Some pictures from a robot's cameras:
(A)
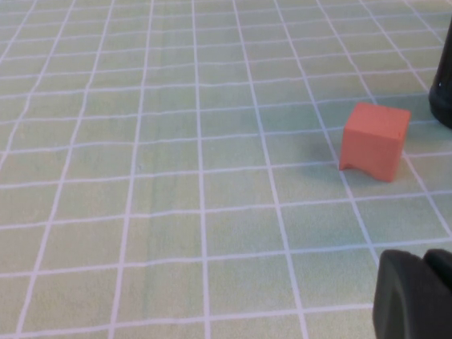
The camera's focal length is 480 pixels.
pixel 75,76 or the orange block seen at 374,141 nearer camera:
the orange block seen at 374,141
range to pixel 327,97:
0.40 m
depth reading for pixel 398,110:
0.32 m
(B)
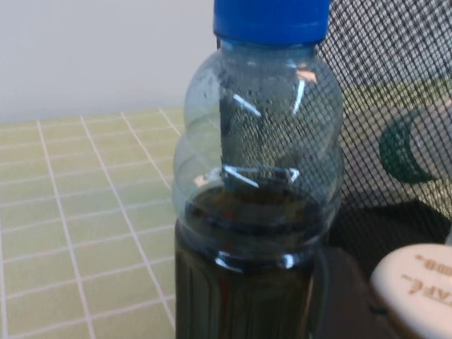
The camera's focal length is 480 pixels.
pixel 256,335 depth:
0.21 m
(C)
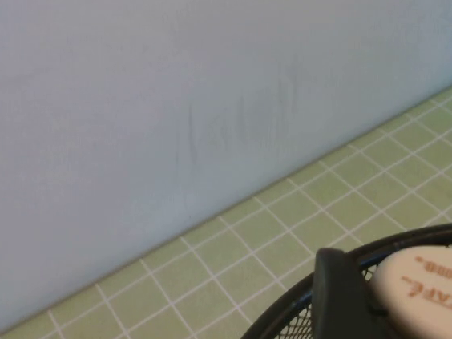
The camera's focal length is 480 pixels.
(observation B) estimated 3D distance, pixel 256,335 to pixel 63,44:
0.45 m
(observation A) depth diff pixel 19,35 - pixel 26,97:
0.10 m
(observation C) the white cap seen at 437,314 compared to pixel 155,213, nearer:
the white cap seen at 437,314
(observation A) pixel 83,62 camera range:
0.47 m
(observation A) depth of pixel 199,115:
0.39 m
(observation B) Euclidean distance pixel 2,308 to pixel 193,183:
0.19 m
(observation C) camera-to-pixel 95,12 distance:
0.30 m
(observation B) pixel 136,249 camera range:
0.37 m
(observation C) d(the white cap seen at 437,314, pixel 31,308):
0.44 m
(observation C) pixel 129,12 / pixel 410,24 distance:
0.32 m
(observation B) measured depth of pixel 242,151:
0.18 m
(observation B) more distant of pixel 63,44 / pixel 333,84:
pixel 63,44
